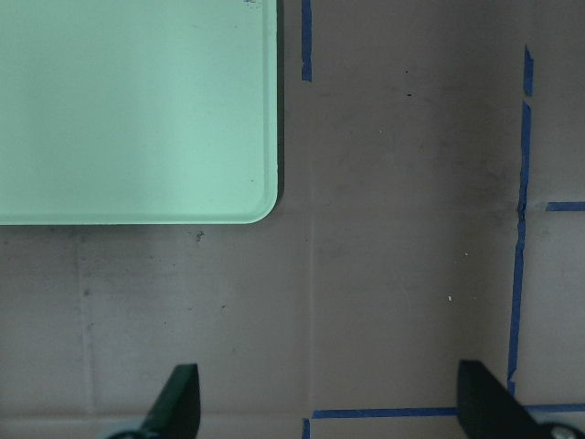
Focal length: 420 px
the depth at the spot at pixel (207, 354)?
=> 469mm
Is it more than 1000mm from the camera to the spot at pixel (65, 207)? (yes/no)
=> No
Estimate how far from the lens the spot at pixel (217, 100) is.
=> 440mm
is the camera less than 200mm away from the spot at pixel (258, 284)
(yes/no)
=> No
